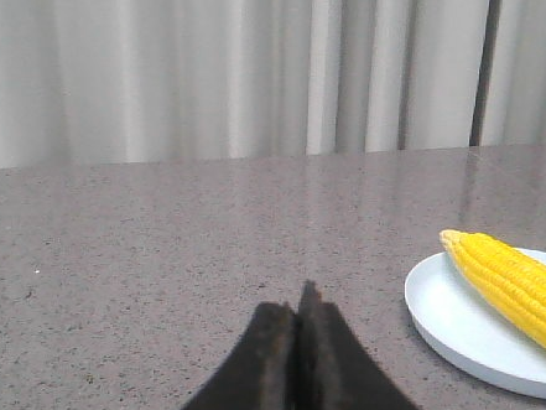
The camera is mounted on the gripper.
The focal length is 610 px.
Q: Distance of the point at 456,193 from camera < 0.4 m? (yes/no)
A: No
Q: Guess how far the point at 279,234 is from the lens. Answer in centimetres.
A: 58.8 cm
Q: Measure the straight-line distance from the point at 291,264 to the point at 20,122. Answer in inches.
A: 16.3 in
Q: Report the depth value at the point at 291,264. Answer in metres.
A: 0.532 m
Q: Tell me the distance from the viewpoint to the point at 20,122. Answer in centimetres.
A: 74.9 cm
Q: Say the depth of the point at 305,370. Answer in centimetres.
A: 10.4 cm
